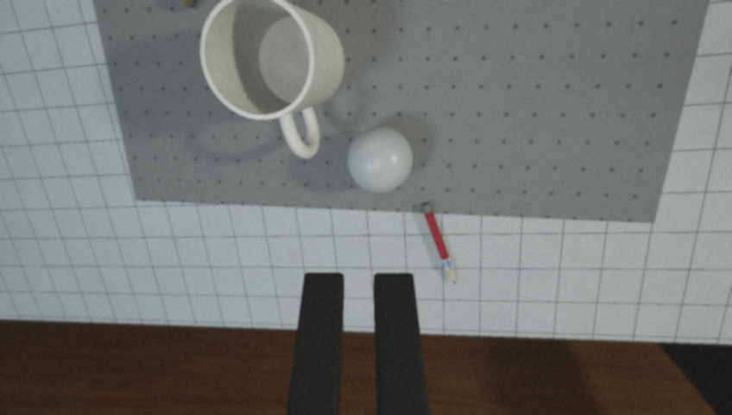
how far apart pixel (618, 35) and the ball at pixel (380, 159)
approx. 20.3 centimetres

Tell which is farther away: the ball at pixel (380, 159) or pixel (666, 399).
pixel (666, 399)

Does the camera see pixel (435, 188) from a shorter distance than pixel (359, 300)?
yes

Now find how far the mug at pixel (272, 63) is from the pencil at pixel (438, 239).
approx. 21.6 centimetres

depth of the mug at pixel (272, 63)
approx. 33.7 centimetres

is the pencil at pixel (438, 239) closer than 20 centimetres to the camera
no

